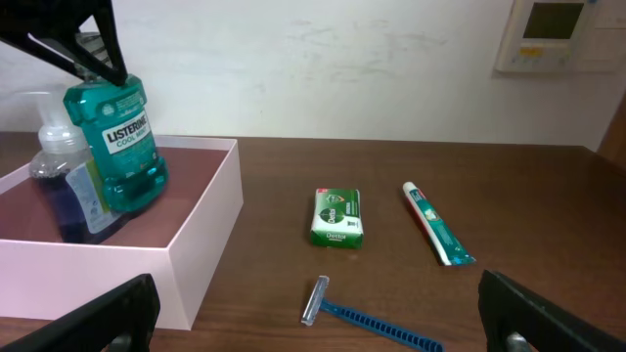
<question>Pulling the teal mouthwash bottle @ column 103, row 104 toward the side edge of the photo it's farthest from: left or right?</question>
<answer>right</answer>
<question>Suppose the image were accidentally flipped left-to-right. On which side of centre would the teal mouthwash bottle @ column 103, row 104 then be, left or right?</question>
<answer>right</answer>
